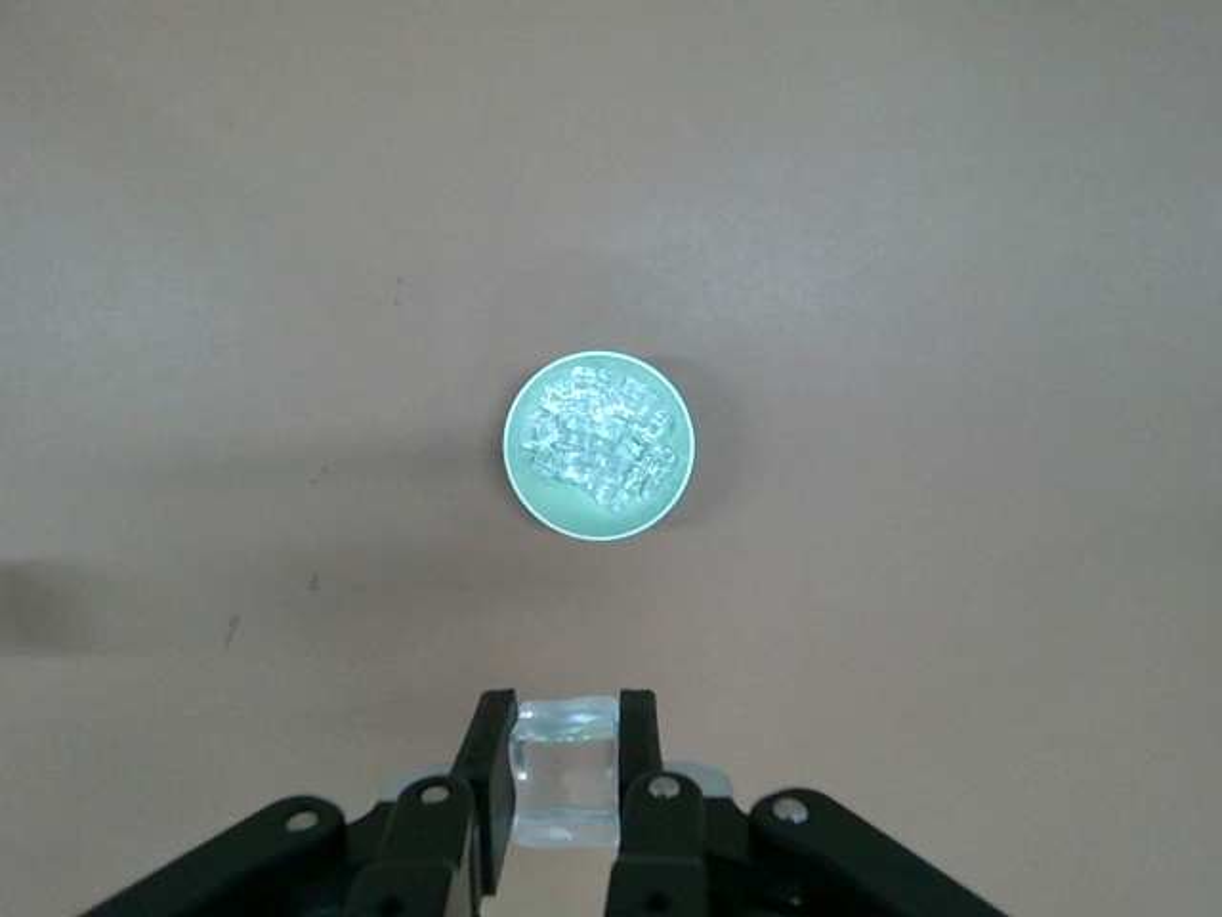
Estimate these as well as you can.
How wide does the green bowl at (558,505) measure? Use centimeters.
13.6 cm
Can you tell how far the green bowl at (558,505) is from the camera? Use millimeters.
549 mm
